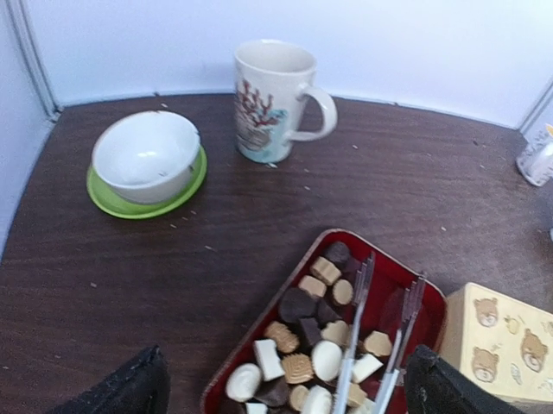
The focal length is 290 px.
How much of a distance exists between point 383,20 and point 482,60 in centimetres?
27.3

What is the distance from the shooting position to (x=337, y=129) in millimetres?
445

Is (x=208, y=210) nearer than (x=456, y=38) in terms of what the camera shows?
Yes

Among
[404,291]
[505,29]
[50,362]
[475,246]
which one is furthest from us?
[505,29]

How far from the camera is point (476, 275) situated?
0.33 m

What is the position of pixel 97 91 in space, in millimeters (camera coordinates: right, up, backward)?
(-344, 228, -428)

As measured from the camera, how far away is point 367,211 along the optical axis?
360 millimetres

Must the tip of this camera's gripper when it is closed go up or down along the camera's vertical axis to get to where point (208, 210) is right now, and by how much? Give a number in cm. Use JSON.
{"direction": "up", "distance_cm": 5.9}

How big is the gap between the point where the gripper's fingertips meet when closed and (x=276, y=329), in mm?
157

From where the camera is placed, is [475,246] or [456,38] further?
[456,38]

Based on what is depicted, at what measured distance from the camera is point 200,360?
0.23 m

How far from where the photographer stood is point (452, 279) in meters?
0.32

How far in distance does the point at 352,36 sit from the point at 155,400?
539 millimetres

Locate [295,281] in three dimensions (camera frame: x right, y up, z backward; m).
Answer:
(0.012, -0.065, -0.279)

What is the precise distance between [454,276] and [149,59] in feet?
1.86

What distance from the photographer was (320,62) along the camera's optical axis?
47.0 centimetres

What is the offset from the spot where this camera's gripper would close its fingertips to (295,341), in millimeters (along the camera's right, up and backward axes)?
(9, -57, -146)

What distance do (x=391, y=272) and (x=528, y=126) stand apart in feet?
2.51

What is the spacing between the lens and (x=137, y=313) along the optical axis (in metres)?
0.25

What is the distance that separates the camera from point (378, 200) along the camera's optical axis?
0.37m

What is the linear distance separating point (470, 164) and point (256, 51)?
1.404 ft

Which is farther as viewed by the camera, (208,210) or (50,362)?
(208,210)

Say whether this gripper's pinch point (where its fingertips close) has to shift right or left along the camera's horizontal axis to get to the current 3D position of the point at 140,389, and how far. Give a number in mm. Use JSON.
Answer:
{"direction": "left", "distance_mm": 46}

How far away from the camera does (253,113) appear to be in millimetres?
308

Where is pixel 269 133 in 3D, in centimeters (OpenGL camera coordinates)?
(-1.7, 9.6, -32.8)

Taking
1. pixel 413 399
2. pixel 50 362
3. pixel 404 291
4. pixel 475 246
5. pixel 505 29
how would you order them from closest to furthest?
pixel 413 399
pixel 50 362
pixel 404 291
pixel 475 246
pixel 505 29

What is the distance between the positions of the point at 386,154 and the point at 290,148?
0.507ft
